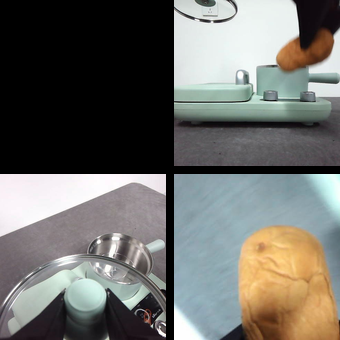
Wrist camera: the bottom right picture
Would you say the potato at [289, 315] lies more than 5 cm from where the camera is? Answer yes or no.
yes
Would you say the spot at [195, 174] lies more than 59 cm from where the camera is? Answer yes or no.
no
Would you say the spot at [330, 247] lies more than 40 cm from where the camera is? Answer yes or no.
no
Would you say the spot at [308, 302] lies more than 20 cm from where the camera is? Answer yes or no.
no
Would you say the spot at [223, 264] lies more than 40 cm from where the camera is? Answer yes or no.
no
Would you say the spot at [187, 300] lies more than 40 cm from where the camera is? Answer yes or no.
no
